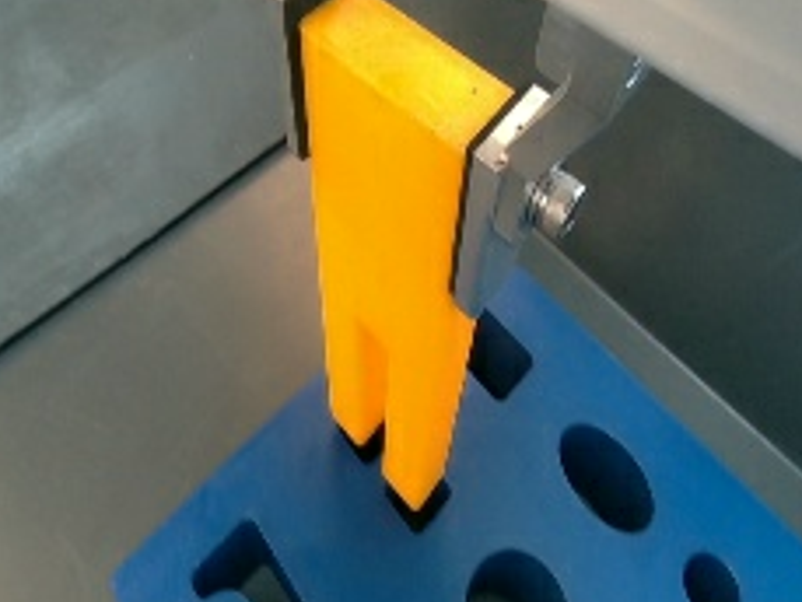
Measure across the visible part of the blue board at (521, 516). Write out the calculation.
Actual size ≈ 26.2 cm
Edges: (173, 516), (772, 516)
Apparent size = 772 - 173 = 599 px
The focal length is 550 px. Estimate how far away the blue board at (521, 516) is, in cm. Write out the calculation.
Depth = focal length × actual size / apparent size = 550 × 26.2 / 599 = 24.1 cm
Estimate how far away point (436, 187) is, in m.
0.120
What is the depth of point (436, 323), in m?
0.148
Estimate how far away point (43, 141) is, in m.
0.344
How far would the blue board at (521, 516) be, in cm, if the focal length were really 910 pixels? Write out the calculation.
Depth = focal length × actual size / apparent size = 910 × 26.2 / 599 = 39.8 cm
